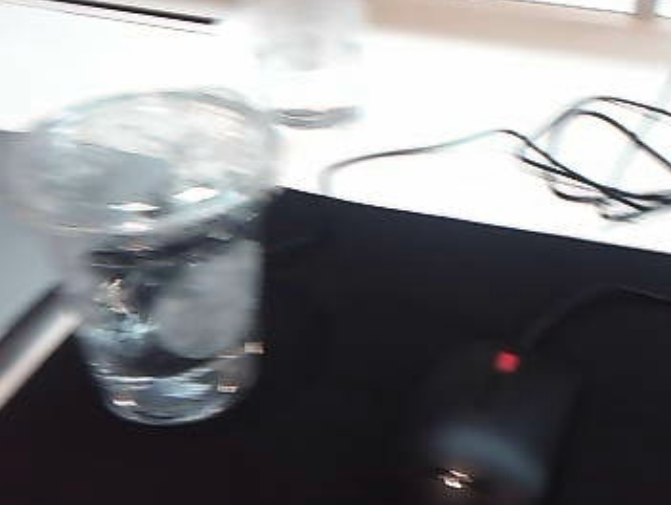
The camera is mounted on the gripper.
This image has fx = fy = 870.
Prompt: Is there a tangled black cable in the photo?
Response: Yes, there is a tangled black cable.

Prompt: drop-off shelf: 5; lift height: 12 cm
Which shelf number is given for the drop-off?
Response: The drop-off shelf is number 5.

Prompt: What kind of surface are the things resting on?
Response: A white tabletop with a black mat

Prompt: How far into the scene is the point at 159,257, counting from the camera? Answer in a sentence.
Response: Its depth is about 29.3 cm.

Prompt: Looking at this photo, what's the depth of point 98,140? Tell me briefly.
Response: About 32.2 cm from the camera.

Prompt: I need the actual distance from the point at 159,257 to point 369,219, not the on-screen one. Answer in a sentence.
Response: The distance is about 18.5 cm.

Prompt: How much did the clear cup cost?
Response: Can't tell from the photo

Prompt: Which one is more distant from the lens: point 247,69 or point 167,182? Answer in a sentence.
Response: Point 247,69 is further.

